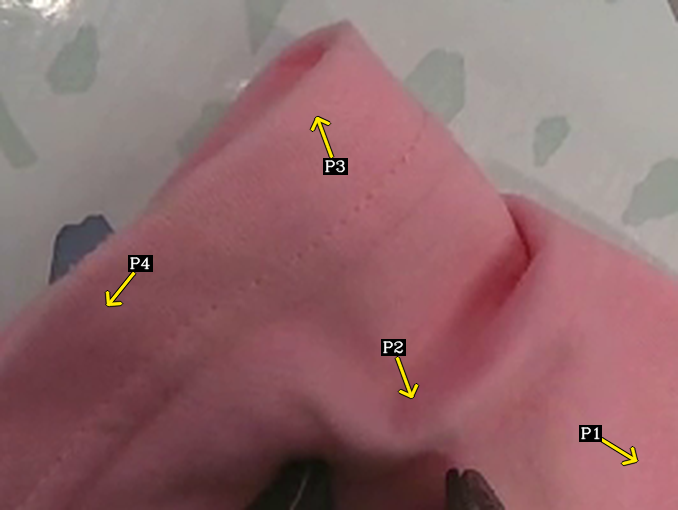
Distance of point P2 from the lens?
5.9 inches.
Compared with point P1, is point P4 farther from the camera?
Nope.
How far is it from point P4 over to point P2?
1.8 inches.
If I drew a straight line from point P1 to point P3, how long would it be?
3.0 inches.
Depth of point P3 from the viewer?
5.5 inches.
